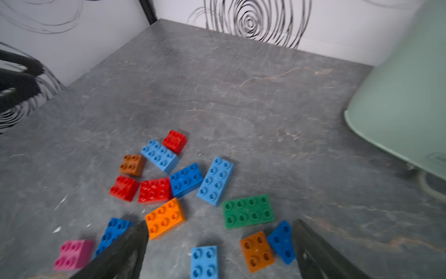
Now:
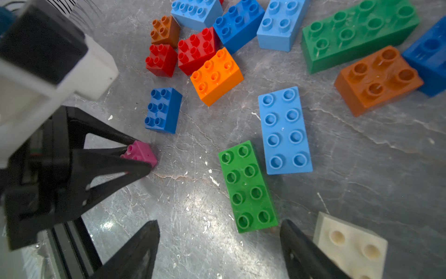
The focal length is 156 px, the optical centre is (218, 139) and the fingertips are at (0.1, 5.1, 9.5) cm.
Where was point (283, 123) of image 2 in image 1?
[203, 277]
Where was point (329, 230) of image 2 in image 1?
out of view
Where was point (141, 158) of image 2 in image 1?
out of view
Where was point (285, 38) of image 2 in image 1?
[213, 205]
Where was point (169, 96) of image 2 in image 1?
[124, 230]
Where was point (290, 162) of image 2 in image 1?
out of view
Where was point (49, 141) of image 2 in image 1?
out of view
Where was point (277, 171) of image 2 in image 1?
out of view
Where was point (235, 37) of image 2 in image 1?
[183, 191]
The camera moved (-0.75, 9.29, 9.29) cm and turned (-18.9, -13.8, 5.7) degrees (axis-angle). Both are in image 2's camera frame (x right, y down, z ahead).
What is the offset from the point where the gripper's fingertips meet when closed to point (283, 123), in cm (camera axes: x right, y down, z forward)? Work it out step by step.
In image 1: (203, 277)
Lens distortion: small, but non-square pixels can throw off triangulation
Depth by eye ≈ 12.5 cm
Right of the camera = (x − centre x) × depth / focal length = (283 − 218) × 12.5 / 156 = 5.2 cm
Down from the camera = (y − centre y) × depth / focal length = (123 − 139) × 12.5 / 156 = -1.3 cm
Offset = (right, down, depth) − fingertips = (5.2, -1.3, 12.5) − (0.1, 5.1, 9.5) = (5.1, -6.4, 3.0) cm
Between the fingers? no
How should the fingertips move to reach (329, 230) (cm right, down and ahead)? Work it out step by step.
In image 1: out of view, so can't triangulate
Depth by eye ≈ 10.1 cm
Right of the camera ≈ 7.1 cm
Down from the camera ≈ 5.5 cm
Offset = (right, down, depth) − fingertips = (7.1, 5.5, 10.1) − (0.1, 5.1, 9.5) = (7.0, 0.4, 0.6) cm
Between the fingers? no
